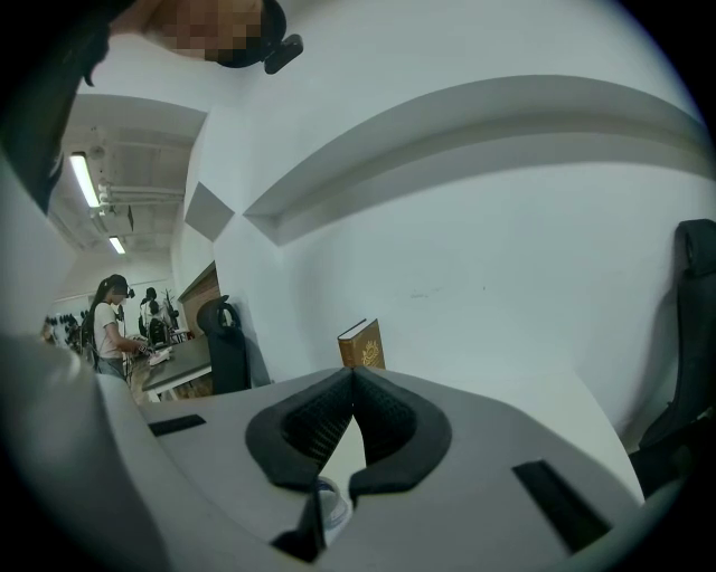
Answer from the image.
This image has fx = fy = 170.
**Let me know the depth of the book at [365, 345].
1. 46 centimeters 2. 142 centimeters 3. 26 centimeters 4. 81 centimeters**
1

**Verify: pixel [471, 381] has smaller depth from the camera than pixel [308, 302].
1. No 2. Yes**
2

**Pixel [333, 206] is how far from the camera?
1. 55 centimeters 2. 102 centimeters 3. 16 centimeters 4. 30 centimeters**
1

